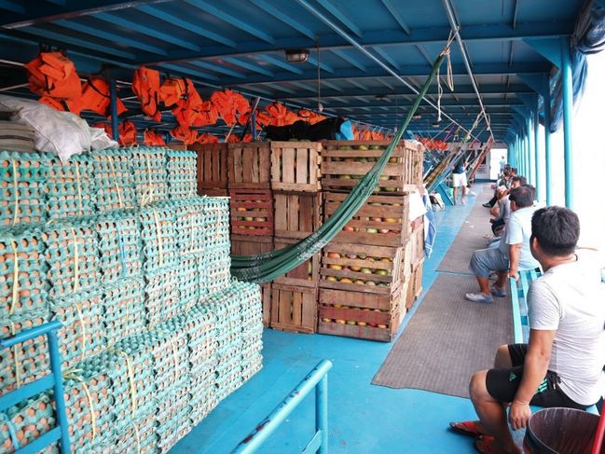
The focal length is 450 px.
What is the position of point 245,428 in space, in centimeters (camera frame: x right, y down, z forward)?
(-42, 148, 332)

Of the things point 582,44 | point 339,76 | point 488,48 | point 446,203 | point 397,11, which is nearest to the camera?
point 582,44

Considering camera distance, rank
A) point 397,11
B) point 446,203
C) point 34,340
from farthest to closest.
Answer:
point 446,203 → point 397,11 → point 34,340

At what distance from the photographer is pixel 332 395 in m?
3.77

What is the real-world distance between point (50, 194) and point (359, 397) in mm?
2741

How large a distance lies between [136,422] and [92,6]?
388 cm

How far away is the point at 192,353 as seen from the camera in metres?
3.21

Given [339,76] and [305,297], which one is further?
[339,76]

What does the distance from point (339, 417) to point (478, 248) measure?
7.10 meters

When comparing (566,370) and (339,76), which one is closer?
(566,370)

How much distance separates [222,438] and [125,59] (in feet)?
20.2

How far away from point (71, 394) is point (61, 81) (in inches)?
165

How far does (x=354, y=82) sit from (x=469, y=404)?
8286mm

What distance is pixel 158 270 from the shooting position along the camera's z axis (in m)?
3.09

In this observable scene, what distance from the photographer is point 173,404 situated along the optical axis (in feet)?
10.0

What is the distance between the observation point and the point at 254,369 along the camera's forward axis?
4094mm

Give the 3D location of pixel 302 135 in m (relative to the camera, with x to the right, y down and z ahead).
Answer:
(0.00, -1.12, 5.51)

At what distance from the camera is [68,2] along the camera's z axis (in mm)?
4553

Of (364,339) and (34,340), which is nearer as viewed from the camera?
(34,340)

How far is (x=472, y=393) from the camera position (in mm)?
2788

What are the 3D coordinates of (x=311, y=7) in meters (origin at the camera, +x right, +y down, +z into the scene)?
(0.09, -2.04, 4.20)

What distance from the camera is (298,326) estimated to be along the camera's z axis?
5.17 meters

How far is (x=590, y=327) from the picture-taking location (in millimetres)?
2319
